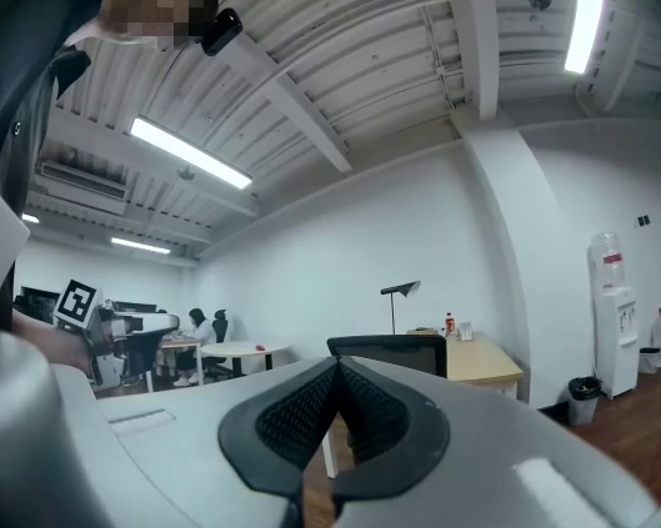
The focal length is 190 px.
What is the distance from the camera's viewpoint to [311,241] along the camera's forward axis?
7.986ft

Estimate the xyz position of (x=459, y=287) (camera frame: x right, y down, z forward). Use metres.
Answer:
(1.154, 0.215, 1.483)

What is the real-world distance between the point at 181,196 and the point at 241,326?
2452 mm

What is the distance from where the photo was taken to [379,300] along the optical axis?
1865mm

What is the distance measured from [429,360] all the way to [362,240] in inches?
62.58

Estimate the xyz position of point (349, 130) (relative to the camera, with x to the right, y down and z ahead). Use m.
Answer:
(0.205, -1.553, 1.917)

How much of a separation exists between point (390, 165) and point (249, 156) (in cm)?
177.1

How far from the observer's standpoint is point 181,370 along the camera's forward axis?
94.00 inches

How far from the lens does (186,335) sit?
92.57 inches

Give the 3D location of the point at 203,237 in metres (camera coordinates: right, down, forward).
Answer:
(-2.812, -0.575, 3.731)

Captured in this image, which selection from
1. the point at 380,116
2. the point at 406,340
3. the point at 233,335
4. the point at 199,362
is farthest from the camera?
the point at 233,335

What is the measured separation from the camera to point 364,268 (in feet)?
6.560

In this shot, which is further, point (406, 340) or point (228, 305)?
point (228, 305)

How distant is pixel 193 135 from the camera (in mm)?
1639

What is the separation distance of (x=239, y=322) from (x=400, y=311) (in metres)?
2.663

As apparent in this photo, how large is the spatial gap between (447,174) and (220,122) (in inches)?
96.89

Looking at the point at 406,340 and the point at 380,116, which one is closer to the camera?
the point at 406,340

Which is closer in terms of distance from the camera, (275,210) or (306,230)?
(306,230)

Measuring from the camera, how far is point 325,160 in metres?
2.376

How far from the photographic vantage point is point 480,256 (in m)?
1.414

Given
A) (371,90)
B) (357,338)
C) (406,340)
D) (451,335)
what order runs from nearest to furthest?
(406,340), (357,338), (451,335), (371,90)

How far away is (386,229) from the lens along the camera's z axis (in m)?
1.929

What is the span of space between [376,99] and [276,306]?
2.797 m
